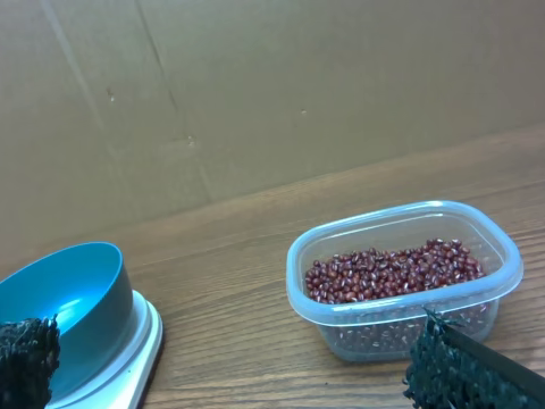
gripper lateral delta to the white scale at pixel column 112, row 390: 10.9 centimeters to the left
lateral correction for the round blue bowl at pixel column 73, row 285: left
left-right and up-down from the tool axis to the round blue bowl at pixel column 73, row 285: 18.6 centimeters to the left, 18.0 centimeters down
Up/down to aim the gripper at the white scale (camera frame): down
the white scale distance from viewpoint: 31.2 centimeters
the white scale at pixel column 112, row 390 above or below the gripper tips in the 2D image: below
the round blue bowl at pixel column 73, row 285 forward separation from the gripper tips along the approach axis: 25.8 centimeters
